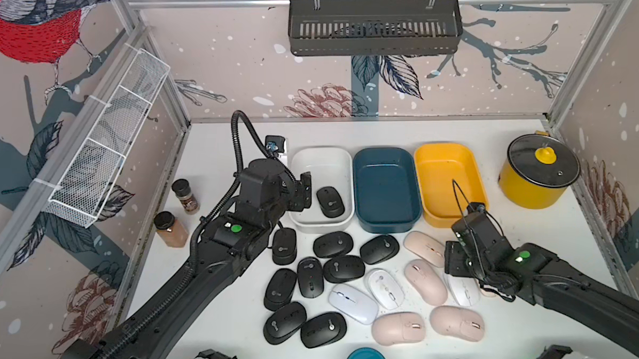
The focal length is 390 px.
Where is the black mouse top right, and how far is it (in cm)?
(382, 248), 92.1 cm
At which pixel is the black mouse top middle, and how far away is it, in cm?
(335, 243), 93.2 cm
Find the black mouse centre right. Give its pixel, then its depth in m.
(336, 269), 0.889 m
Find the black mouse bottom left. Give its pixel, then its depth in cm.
(294, 314), 82.4 cm
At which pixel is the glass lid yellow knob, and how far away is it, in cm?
(545, 158), 95.2 cm
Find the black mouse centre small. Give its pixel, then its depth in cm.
(311, 281), 87.2 cm
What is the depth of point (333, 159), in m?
1.065
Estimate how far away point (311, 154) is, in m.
1.068
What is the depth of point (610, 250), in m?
1.003
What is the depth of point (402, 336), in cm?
79.4
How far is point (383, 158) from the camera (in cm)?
106.4
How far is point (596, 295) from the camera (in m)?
0.511
